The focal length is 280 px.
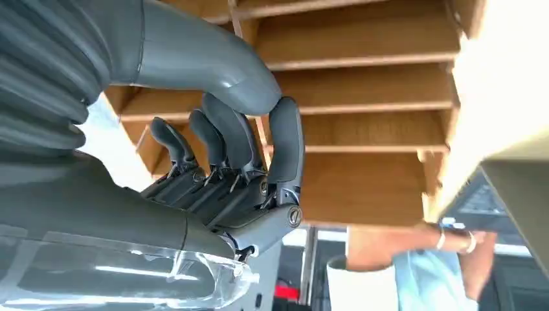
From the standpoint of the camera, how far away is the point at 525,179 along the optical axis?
29.5 cm

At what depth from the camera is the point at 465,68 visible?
0.231 metres

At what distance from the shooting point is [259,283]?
1.023 m

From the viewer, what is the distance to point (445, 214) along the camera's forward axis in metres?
0.480

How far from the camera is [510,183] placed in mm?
293

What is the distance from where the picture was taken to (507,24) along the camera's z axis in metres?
0.198

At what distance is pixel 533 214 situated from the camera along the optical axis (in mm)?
254
